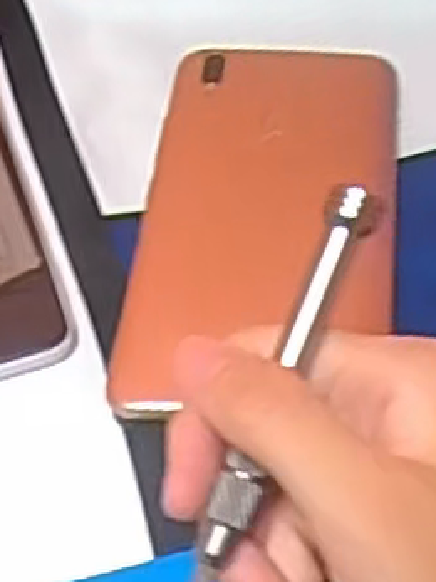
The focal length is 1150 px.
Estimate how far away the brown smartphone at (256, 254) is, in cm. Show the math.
Edges: (180, 60), (178, 409)
True span across the view ≈ 10.4 cm
Apparent span = √((180 − 178)² + (409 − 60)²) = 349 px
Depth = focal length × true span / apparent span = 1150 × 10.4 / 349 = 34.3 cm
